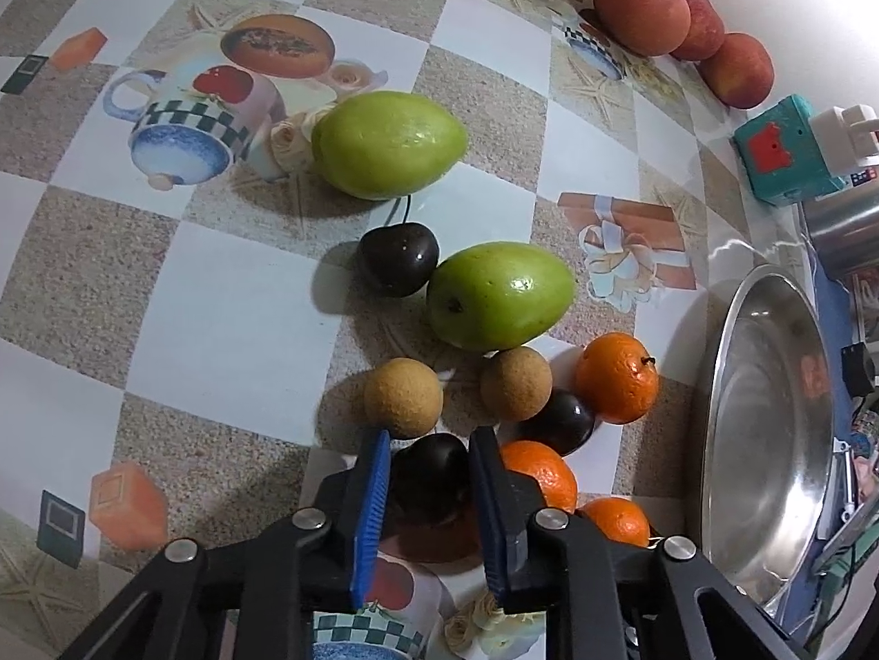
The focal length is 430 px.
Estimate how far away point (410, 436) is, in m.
0.128
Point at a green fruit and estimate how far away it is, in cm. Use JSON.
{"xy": [491, 297], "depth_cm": 12.6}
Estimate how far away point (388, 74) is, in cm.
16.5
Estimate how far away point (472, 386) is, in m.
0.156
